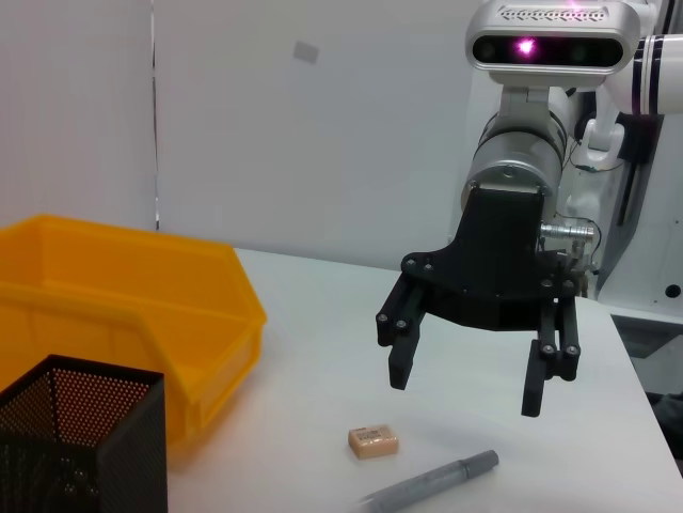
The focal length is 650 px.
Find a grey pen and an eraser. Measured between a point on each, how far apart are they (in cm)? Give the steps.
Grey pen: pixel (432, 484), depth ≈ 44.6 cm
Eraser: pixel (372, 440), depth ≈ 48.2 cm
Offset across the image ≈ 4.3 cm
Depth offset = 48.2 − 44.6 = 3.6 cm
Total distance = √(offset across the image² + depth offset²) = √(4.3² + 3.6²) = 5.6 cm
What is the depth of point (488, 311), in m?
0.368
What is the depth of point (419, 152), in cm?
82.1
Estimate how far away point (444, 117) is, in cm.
80.3
